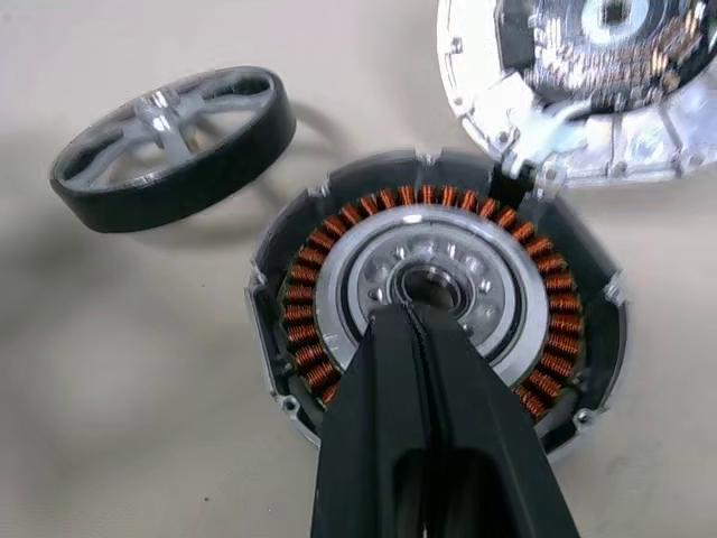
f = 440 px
Which object lies further away from the lens, the spot at pixel (472, 223) or the spot at pixel (202, 135)?
=> The spot at pixel (202, 135), I'd say.
Depth to the motor housing @ (431, 293), please. Answer in mm.
=> It's about 116 mm away.
Need depth of the spot at pixel (371, 130) from the camera. Answer in mm.
=> It's roughly 182 mm from the lens.
Which one is closer up, the spot at pixel (583, 399) or the spot at pixel (74, 207)?
=> The spot at pixel (583, 399), I think.
What's the distance to the spot at pixel (430, 256) from the camera position in mm?
=> It's roughly 118 mm from the lens.
Depth reading at the spot at pixel (715, 334) in mm?
=> 124 mm or so.
